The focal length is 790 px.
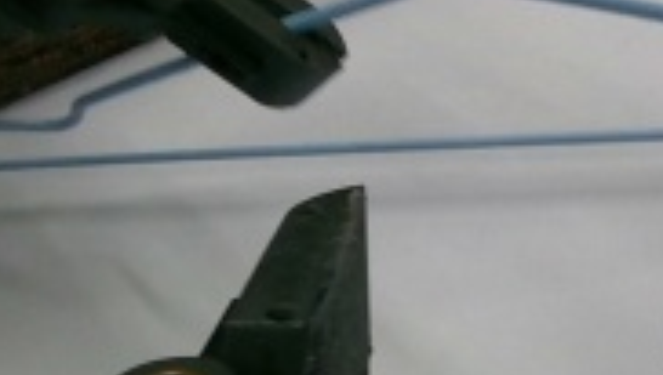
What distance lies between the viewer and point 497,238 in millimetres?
264

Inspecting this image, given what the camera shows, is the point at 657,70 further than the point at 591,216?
Yes

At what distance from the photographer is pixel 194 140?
0.343 meters

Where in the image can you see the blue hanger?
[544,136]

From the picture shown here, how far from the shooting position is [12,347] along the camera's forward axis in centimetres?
27.8

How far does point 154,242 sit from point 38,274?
42 millimetres

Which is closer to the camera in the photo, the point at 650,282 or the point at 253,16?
the point at 253,16

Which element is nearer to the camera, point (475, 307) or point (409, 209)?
point (475, 307)

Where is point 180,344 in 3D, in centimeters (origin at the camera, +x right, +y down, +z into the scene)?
(-4.7, 5.0, 26.2)

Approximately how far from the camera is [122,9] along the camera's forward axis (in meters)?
0.193

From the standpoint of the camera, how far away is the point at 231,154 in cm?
32.8

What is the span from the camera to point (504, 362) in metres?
0.228

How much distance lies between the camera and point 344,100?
13.46 inches

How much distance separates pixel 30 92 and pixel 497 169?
226 millimetres

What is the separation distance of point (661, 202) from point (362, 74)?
0.147m

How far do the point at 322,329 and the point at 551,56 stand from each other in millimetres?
285

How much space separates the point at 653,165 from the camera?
0.898 ft

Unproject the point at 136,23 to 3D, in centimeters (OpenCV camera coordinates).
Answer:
(-4.5, -3.9, 19.7)
